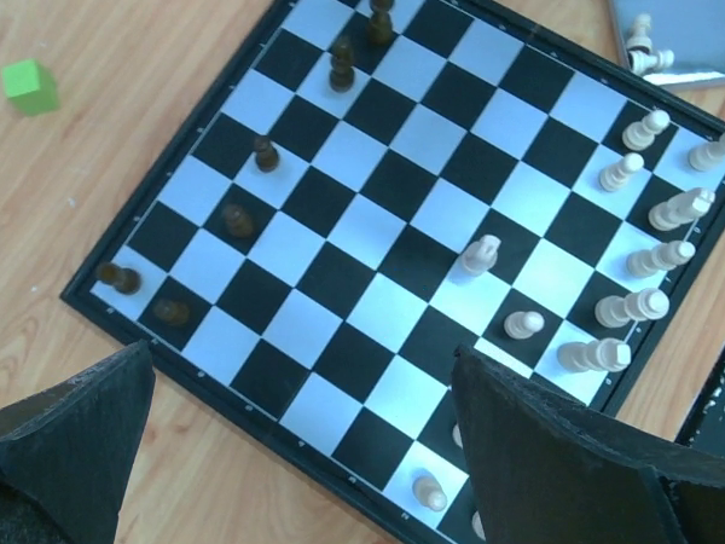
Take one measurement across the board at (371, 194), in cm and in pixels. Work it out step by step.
Real size ≈ 31.4 cm
Edges: (214, 84), (635, 378)
Size in the image = √((635 − 214)² + (378 − 84)²) = 513 px
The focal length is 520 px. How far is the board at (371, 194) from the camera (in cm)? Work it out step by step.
Distance = focal length × real size / size in the image = 520 × 31.4 / 513 = 31.8 cm
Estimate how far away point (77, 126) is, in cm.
36.9
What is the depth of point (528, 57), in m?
0.33
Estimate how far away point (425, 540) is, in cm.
29.1
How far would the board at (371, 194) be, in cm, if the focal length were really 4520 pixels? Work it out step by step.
Distance = focal length × real size / size in the image = 4520 × 31.4 / 513 = 276.7 cm
